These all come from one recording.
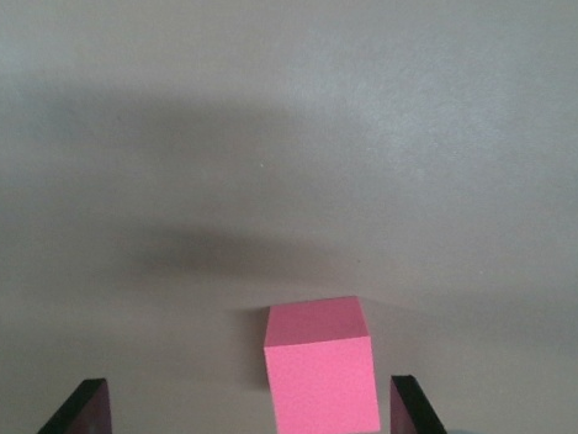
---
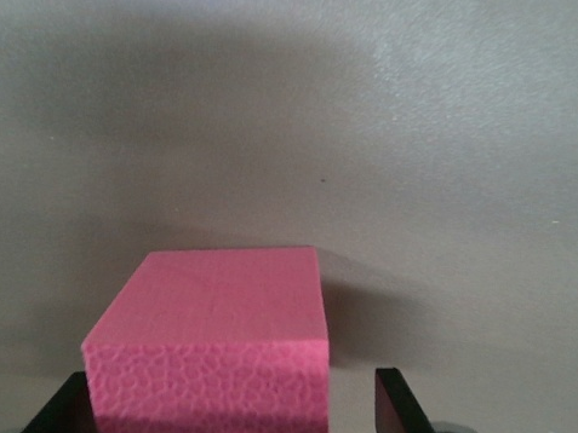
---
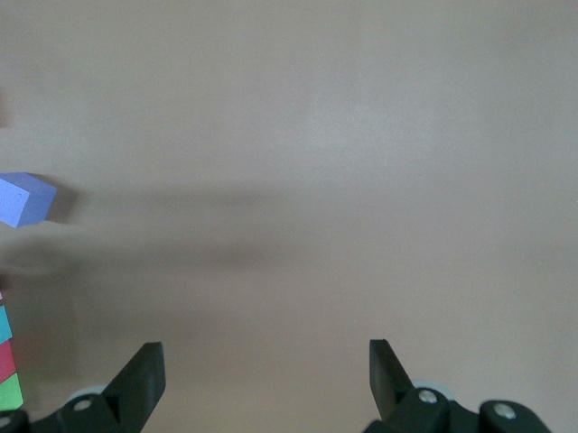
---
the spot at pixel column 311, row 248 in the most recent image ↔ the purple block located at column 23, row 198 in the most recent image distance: 17.0 in.
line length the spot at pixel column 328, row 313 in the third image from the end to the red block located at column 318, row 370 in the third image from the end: 1.7 in.
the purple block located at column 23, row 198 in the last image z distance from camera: 19.5 in.
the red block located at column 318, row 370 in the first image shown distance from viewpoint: 10.3 in.
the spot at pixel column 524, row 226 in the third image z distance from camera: 22.5 in.
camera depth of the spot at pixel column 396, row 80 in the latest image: 21.0 in.
